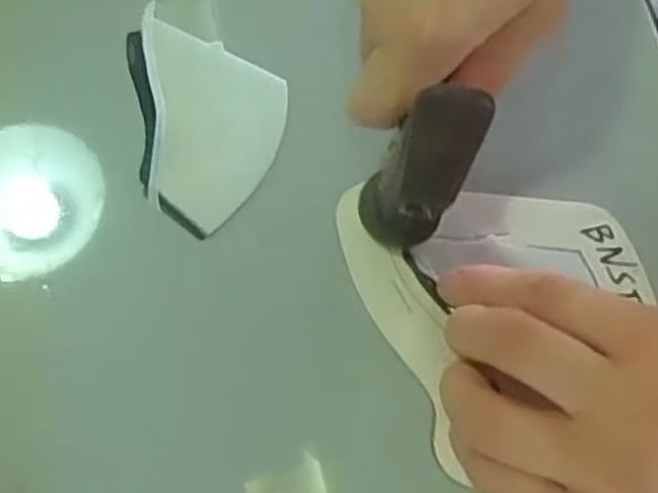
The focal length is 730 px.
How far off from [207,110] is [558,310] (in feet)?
0.493

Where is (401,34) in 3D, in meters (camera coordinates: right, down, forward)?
(0.022, -0.065, 0.222)

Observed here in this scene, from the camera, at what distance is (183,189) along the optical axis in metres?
0.279

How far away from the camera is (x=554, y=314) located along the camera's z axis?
0.763 feet

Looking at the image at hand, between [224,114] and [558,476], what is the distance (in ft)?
0.572

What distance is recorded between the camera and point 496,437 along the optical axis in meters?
0.227

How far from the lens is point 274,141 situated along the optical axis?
0.948ft

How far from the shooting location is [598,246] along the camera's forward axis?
28.4 centimetres

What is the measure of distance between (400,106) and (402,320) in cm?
7.9

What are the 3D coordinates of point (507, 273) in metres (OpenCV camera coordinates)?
(0.059, 0.008, 0.251)

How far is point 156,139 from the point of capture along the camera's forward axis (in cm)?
28.4

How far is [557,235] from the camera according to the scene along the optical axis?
0.934 ft

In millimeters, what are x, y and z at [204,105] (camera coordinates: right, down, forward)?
(-50, -57, 288)

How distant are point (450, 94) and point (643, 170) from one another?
0.136m

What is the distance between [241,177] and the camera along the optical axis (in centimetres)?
28.3

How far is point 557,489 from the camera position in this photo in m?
0.223
